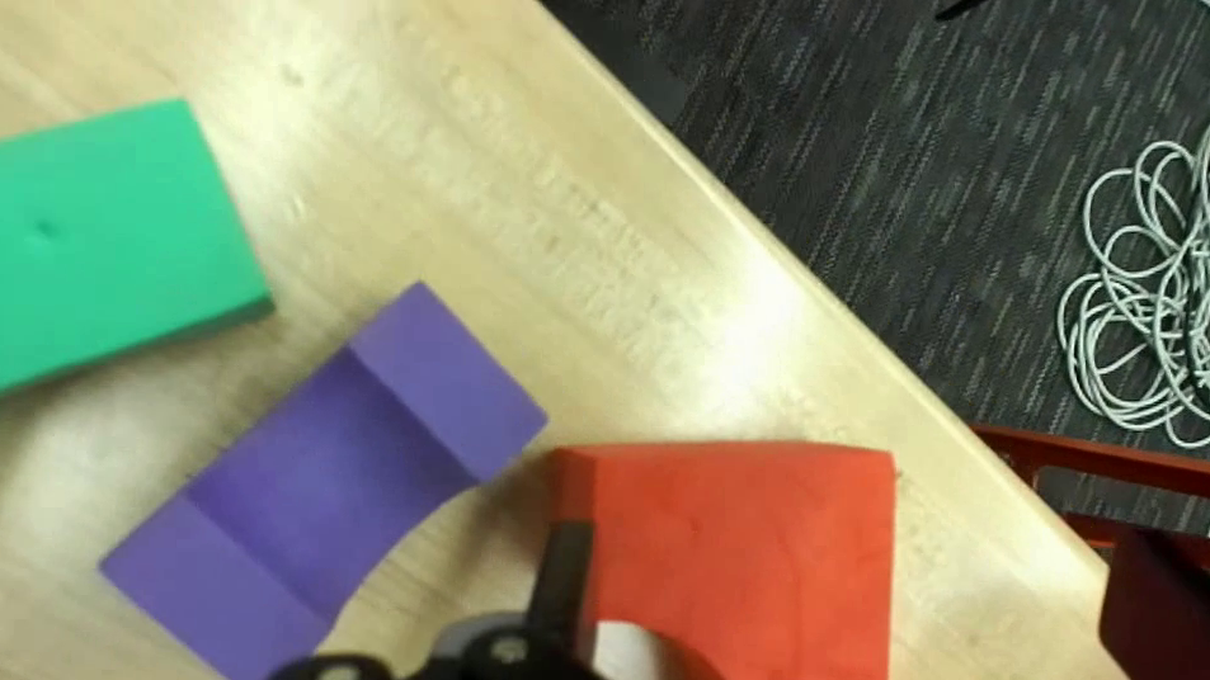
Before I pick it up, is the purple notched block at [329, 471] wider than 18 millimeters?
Yes
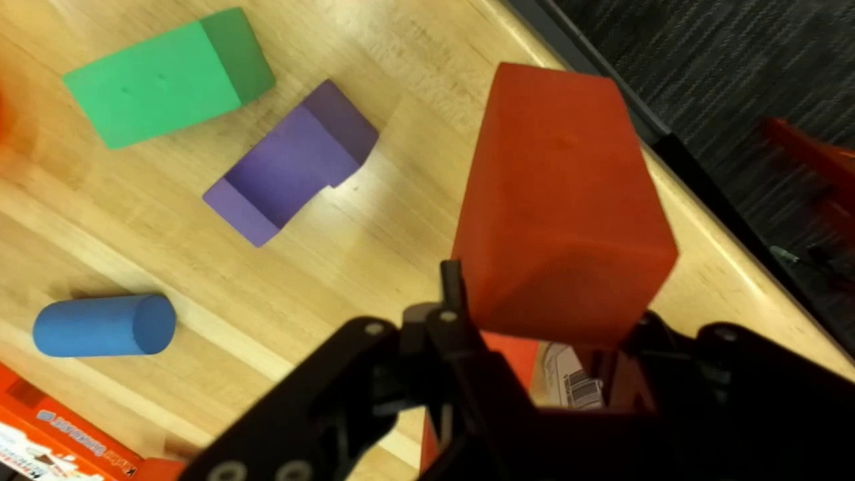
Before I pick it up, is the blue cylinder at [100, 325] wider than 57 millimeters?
No
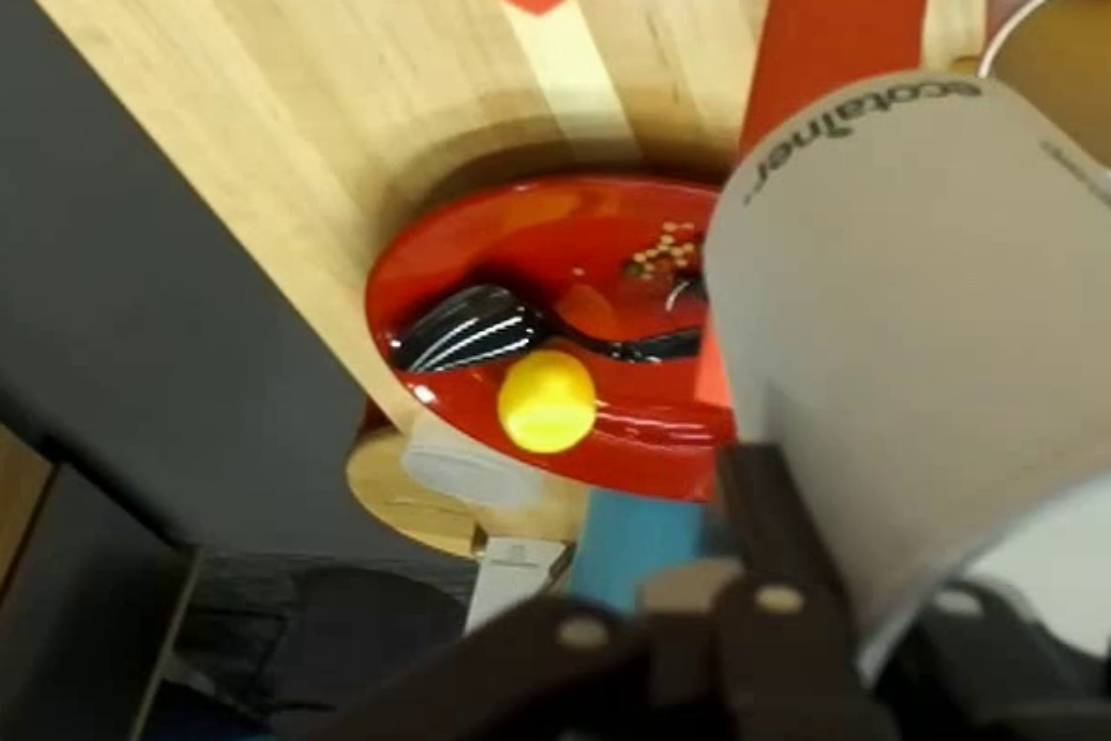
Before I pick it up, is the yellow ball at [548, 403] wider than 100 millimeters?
No
